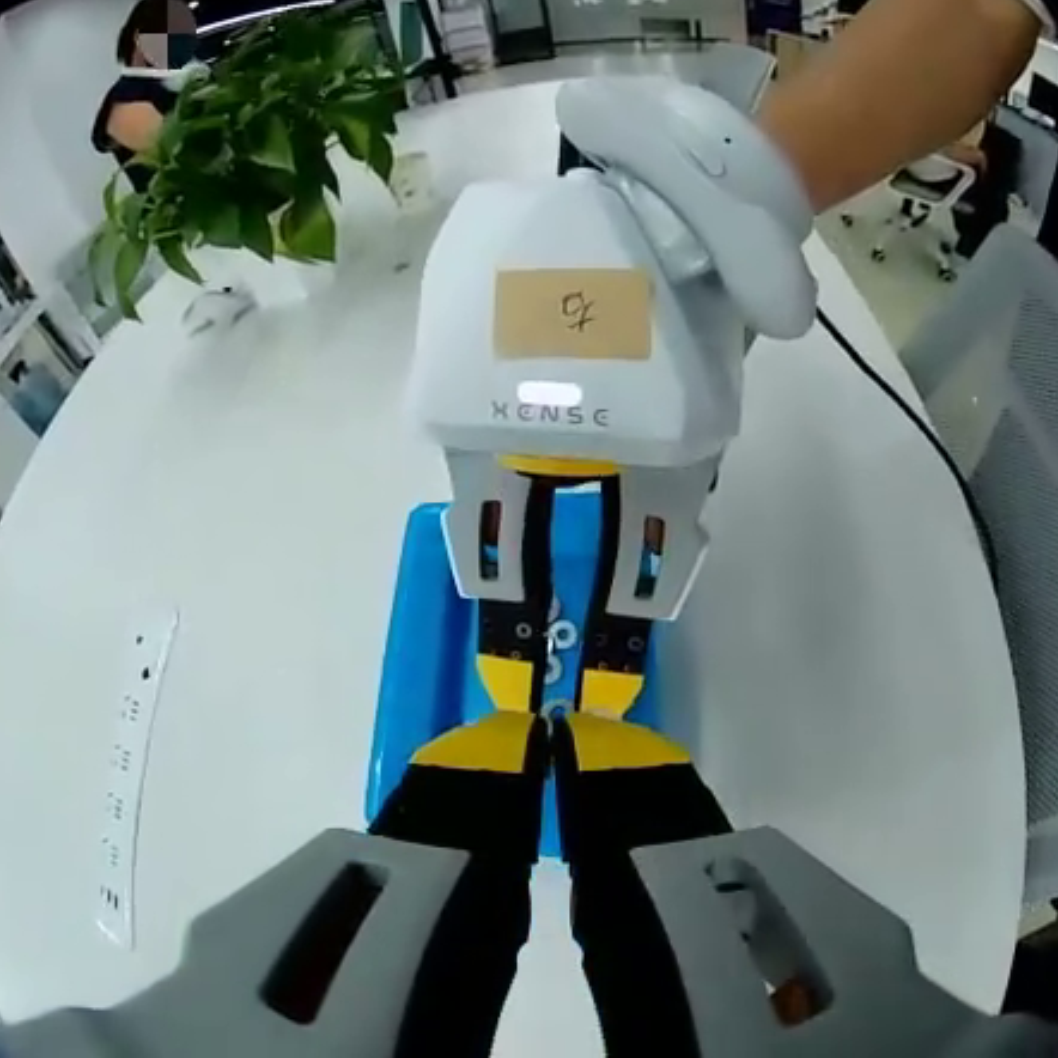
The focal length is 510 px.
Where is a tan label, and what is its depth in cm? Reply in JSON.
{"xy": [580, 314], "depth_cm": 7.7}
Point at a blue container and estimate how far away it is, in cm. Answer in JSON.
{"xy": [432, 692], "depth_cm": 24.5}
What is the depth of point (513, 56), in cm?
419.1
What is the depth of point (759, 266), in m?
0.074
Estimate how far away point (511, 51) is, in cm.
414.5
